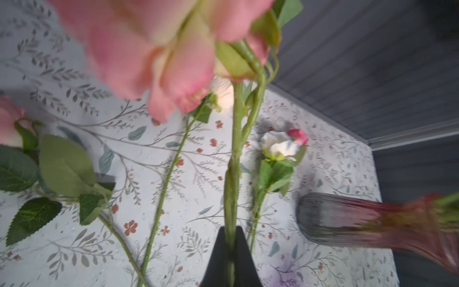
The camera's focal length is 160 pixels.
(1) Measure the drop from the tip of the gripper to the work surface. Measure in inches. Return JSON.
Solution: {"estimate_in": 7.2}
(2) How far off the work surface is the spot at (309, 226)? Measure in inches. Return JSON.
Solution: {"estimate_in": 1.2}
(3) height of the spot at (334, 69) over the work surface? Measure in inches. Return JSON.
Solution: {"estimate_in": 4.4}
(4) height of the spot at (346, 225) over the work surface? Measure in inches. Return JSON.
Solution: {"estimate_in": 4.1}
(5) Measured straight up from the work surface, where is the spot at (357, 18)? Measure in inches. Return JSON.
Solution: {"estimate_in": 7.8}
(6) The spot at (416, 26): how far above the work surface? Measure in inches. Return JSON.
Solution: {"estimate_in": 9.9}
